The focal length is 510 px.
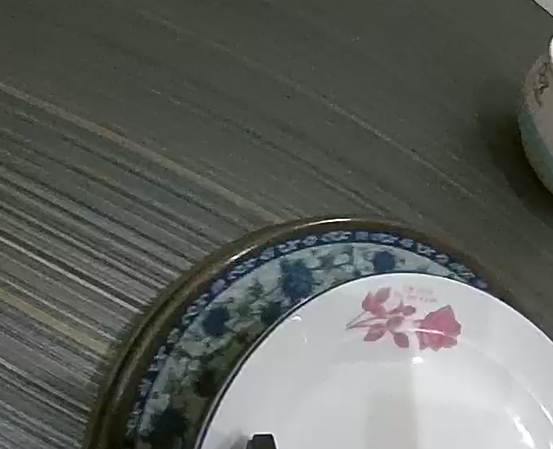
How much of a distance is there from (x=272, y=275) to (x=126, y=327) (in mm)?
53

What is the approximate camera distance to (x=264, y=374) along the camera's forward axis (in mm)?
123

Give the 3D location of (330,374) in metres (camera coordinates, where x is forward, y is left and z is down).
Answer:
(0.139, -0.016, 0.042)

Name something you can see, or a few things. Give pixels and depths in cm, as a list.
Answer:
- red rose (437, 330): 15.4 cm
- blue-patterned plate (222, 321): 13.5 cm

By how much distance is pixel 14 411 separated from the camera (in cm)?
13.4

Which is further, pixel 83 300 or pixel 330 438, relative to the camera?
pixel 83 300

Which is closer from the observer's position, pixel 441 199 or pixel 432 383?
pixel 432 383

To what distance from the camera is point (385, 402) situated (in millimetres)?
146

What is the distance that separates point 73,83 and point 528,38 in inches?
12.99

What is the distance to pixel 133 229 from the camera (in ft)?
0.57

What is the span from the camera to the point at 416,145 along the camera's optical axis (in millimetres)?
239

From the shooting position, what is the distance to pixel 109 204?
0.17 meters

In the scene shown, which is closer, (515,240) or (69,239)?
(69,239)

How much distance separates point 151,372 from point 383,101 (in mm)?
179

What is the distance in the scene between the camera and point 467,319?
0.510 ft

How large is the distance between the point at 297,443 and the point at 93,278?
0.09 m

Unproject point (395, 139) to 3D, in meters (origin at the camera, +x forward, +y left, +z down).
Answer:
(0.235, -0.056, -0.041)

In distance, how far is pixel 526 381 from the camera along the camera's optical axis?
0.16 metres
